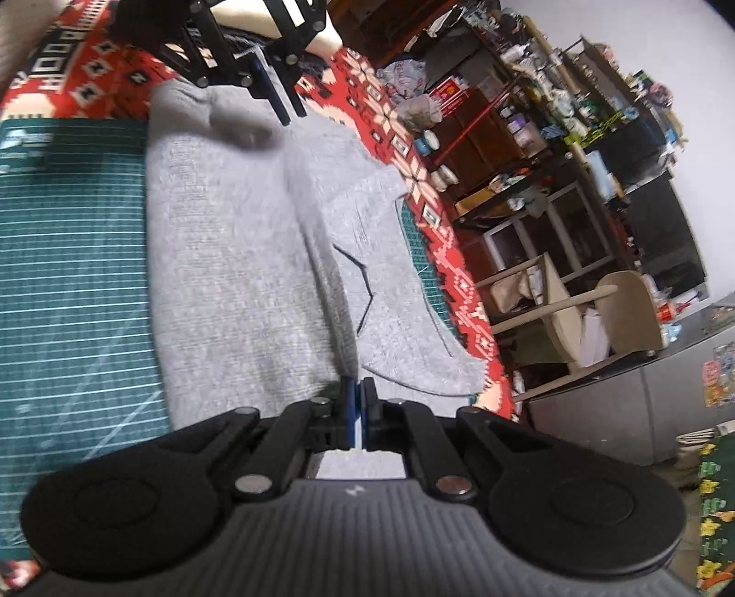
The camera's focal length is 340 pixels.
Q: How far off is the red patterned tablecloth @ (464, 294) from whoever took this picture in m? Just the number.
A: 0.438
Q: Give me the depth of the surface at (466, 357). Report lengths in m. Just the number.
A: 0.346
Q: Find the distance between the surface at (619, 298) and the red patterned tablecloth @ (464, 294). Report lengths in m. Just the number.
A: 0.671
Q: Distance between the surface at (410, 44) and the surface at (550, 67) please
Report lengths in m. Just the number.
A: 0.860
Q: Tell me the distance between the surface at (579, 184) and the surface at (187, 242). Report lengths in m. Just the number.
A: 1.873
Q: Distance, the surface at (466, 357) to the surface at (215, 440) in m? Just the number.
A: 0.316
